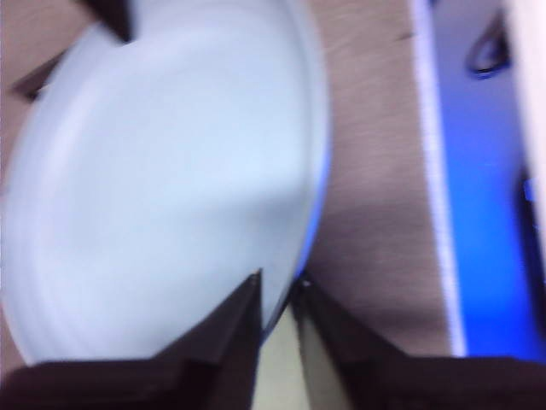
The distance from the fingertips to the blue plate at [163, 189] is 0.096 m.
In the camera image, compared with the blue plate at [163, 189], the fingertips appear lower.
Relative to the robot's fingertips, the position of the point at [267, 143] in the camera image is higher.
